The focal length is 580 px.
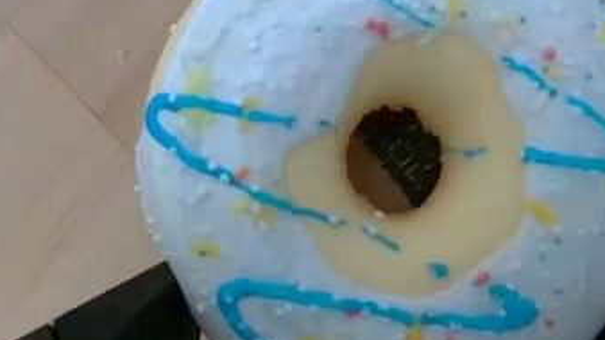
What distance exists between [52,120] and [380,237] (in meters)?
0.08

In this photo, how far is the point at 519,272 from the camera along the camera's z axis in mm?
74

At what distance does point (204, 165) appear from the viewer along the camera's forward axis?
0.07 metres

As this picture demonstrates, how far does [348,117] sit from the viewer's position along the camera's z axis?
3.14 inches

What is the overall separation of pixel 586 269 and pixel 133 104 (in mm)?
90

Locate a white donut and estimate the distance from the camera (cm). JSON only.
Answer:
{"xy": [409, 158], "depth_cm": 10.6}

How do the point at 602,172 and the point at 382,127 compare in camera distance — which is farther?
the point at 382,127

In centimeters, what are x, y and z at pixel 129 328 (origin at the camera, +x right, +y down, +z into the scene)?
(-2.2, 2.1, 7.7)

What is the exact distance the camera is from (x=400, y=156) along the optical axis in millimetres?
107

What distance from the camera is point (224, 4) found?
75 millimetres

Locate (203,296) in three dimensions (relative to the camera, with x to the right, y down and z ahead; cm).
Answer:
(-1.3, 1.7, 7.9)

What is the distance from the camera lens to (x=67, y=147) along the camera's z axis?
0.12 m

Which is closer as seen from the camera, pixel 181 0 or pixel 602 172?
pixel 602 172

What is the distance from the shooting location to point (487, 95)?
7.5 cm

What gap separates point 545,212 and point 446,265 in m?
0.01

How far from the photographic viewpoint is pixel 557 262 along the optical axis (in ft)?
0.24

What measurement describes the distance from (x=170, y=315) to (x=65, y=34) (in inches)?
2.73

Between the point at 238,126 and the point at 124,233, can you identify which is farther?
the point at 124,233
